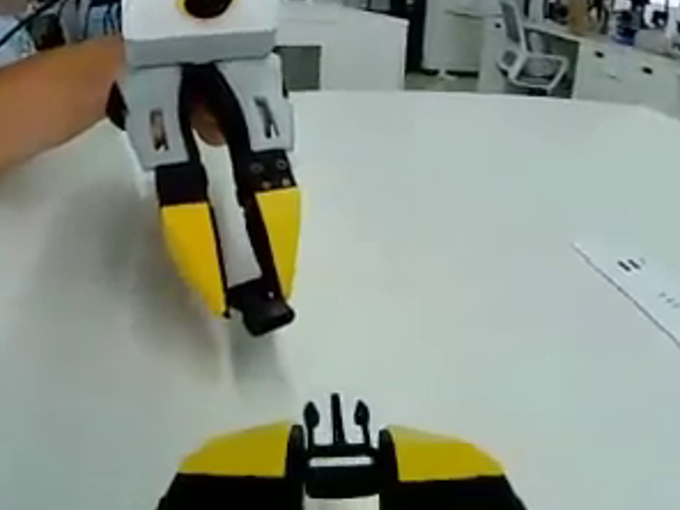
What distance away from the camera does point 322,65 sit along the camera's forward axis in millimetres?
1942

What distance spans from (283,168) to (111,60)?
164 millimetres

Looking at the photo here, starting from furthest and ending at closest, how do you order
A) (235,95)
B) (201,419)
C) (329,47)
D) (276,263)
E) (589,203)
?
(329,47), (589,203), (235,95), (276,263), (201,419)

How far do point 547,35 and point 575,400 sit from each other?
3290 mm

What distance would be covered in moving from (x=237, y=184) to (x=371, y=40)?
1.930m

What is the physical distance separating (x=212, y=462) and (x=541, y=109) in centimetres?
68.4

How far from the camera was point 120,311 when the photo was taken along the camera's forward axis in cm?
22.3

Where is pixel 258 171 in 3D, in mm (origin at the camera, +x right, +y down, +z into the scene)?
(-36, -37, 212)

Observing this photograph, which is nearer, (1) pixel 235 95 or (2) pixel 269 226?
(2) pixel 269 226

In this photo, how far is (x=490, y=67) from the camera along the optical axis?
3.386 m

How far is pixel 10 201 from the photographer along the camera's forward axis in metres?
0.320

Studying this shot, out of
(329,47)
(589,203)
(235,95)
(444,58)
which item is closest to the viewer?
(235,95)

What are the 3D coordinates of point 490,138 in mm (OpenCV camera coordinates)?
(162, -123, 493)

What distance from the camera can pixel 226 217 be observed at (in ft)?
1.016

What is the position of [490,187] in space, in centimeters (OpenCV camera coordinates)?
(12.2, -5.4, 37.6)

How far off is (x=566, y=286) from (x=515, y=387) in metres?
0.095

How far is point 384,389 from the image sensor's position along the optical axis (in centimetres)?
19.3

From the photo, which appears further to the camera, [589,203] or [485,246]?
[589,203]

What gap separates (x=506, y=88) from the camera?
310.2cm

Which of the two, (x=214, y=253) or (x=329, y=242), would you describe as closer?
(x=214, y=253)

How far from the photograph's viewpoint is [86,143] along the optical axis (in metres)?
0.432

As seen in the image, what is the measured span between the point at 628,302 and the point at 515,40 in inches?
125.83

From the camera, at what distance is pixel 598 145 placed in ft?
1.665
